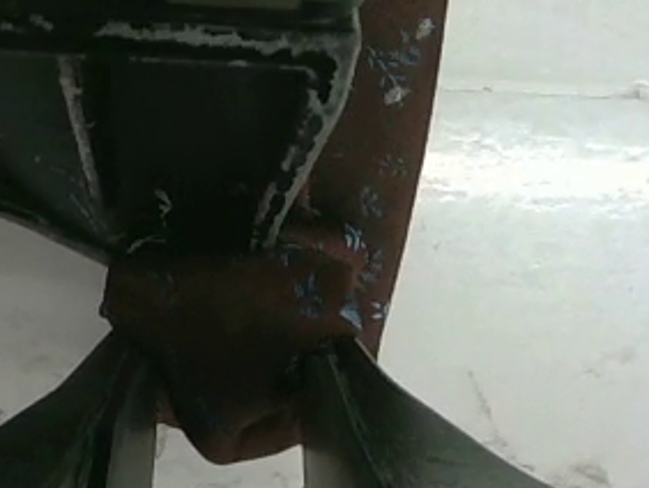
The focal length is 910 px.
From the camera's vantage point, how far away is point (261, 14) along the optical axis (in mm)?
71

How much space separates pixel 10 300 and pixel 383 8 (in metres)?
0.083

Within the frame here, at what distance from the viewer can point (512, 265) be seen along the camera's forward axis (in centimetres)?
16.6

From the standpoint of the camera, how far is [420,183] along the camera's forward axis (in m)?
0.158

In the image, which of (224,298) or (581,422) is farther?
(581,422)

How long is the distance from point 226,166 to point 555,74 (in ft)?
0.252

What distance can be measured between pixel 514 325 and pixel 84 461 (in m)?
0.105

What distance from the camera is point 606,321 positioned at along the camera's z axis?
172 mm

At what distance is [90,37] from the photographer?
0.229ft

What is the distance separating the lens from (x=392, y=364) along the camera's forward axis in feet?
0.562

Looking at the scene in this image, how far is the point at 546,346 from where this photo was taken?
0.568 ft

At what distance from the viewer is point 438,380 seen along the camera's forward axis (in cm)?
17.4

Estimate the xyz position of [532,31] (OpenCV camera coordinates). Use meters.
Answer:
(0.034, -0.035, 0.151)

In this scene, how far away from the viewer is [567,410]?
0.179m

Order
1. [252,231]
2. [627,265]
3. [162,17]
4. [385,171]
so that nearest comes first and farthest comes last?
[162,17], [252,231], [385,171], [627,265]

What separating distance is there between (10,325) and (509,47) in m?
0.100

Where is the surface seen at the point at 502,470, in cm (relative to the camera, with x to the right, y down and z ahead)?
(1.6, 2.0, 8.4)

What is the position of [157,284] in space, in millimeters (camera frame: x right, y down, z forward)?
(-23, 5, 122)

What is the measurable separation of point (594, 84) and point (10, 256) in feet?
0.343

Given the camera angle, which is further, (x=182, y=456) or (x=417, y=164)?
(x=182, y=456)

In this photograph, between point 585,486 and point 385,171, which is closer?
point 385,171

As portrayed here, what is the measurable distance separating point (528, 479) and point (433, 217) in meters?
0.084

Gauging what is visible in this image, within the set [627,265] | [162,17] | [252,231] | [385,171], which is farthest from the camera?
[627,265]
